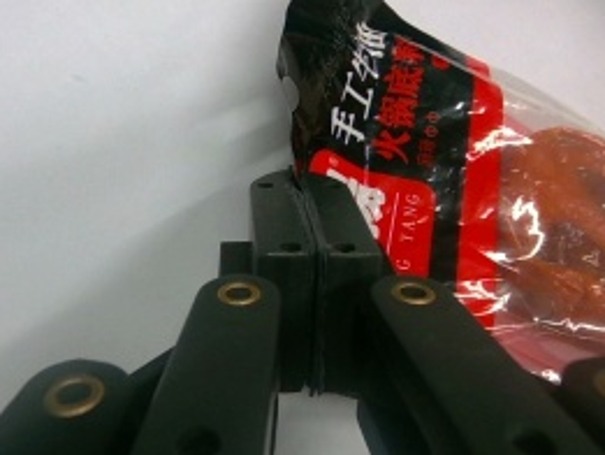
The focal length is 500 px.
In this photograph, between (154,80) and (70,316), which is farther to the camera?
(154,80)

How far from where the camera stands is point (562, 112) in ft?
0.500

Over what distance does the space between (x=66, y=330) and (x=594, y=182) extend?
0.130m

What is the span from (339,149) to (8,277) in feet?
0.243

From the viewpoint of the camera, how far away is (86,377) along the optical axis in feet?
0.195

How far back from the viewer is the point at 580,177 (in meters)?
0.133

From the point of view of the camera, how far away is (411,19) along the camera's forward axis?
172 mm

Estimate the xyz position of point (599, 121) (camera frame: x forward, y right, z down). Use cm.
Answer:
(18.0, 10.1, -3.6)

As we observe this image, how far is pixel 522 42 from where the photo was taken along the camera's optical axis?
18.6 cm

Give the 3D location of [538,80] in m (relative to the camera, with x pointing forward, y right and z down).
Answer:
(0.180, 0.081, -0.050)

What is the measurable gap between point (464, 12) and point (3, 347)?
176 mm

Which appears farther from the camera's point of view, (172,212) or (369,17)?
(369,17)

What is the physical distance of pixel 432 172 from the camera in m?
0.123

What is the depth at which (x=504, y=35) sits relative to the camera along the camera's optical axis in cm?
18.4

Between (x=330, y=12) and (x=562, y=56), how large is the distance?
0.111 meters

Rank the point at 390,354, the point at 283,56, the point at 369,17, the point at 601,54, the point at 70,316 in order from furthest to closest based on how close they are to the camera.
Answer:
1. the point at 601,54
2. the point at 369,17
3. the point at 283,56
4. the point at 70,316
5. the point at 390,354

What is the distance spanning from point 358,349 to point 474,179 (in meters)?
0.061

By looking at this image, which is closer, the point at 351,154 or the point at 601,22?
the point at 351,154

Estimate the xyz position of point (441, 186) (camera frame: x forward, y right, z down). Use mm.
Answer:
(121, 32, -9)

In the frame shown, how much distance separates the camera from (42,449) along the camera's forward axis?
0.160 feet

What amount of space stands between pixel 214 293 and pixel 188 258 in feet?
0.119

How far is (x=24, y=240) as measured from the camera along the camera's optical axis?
0.100 meters

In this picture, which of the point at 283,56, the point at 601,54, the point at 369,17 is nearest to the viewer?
the point at 283,56
